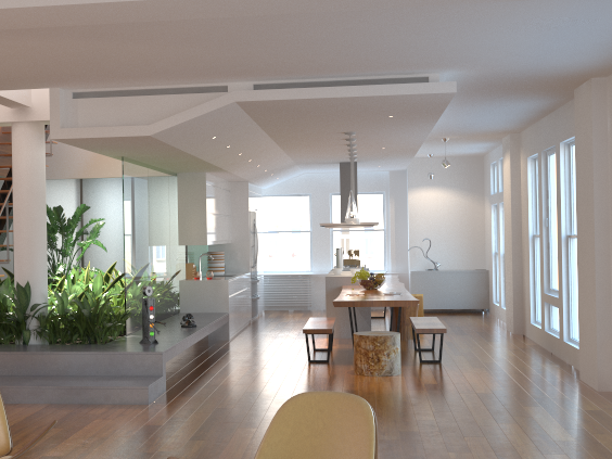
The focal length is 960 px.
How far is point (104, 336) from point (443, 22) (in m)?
4.76

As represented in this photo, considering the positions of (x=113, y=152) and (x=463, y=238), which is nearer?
(x=113, y=152)

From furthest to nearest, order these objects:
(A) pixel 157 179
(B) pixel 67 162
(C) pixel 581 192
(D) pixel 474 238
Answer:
(D) pixel 474 238 > (B) pixel 67 162 > (A) pixel 157 179 > (C) pixel 581 192

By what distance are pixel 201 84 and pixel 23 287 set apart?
2.85 m

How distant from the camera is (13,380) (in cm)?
836

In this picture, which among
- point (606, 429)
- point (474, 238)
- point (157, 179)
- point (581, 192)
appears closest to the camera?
point (606, 429)

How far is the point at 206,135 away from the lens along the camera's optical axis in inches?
362

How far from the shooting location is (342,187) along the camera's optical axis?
1525 centimetres

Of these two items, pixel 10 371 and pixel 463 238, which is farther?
pixel 463 238

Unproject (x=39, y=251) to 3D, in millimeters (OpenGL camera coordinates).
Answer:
(-2639, -215, -9343)

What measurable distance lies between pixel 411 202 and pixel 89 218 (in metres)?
6.15

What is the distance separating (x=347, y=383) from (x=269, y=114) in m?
2.62

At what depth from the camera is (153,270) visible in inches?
448

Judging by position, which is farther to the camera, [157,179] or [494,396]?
[157,179]

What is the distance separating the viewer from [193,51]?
6.73 metres

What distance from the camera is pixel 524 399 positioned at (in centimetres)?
818

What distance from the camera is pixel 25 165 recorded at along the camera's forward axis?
9.30m

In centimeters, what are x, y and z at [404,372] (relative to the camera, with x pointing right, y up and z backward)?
(97, -143, -977)

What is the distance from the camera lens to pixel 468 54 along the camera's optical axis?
726 cm

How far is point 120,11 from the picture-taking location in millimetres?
5117

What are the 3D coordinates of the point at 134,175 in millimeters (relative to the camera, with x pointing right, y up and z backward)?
(-1896, 599, -10493)

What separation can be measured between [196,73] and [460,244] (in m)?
10.4

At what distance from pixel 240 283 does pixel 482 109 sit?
5034 millimetres
